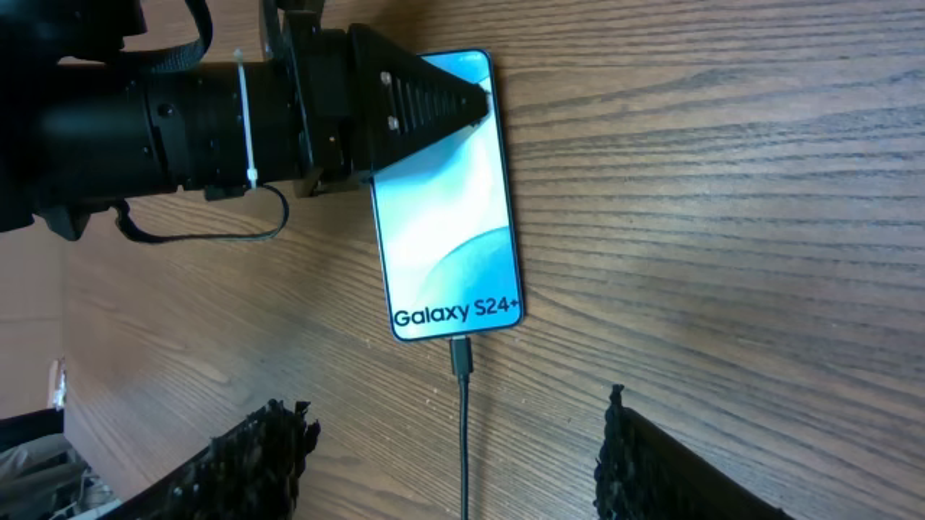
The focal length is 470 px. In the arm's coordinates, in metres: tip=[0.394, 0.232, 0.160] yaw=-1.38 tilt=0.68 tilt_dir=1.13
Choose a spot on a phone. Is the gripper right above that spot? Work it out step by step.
Phone: at (441, 197)
Where the gripper would land: (641, 314)
Offset right in the image ~ -0.105 m
Offset up in the image ~ 0.061 m
Image right, in the arm's axes = (cos(yaw), sin(yaw)) = (cos(-1.38), sin(-1.38)) = (0.190, -0.982)
Image up, in the arm's axes = (-sin(yaw), cos(yaw)) = (0.982, 0.190)
Move = offset right * image right + offset up * image up = -0.105 * (0.190, -0.982) + 0.061 * (0.982, 0.190) = (0.040, 0.115) m
Target = tip + move = (0.394, 0.232) + (0.040, 0.115) = (0.434, 0.347) m
Length of the move = sqrt(0.040**2 + 0.115**2) = 0.122 m
Lined up (within 0.02 m)? 0.122 >= 0.02, so no
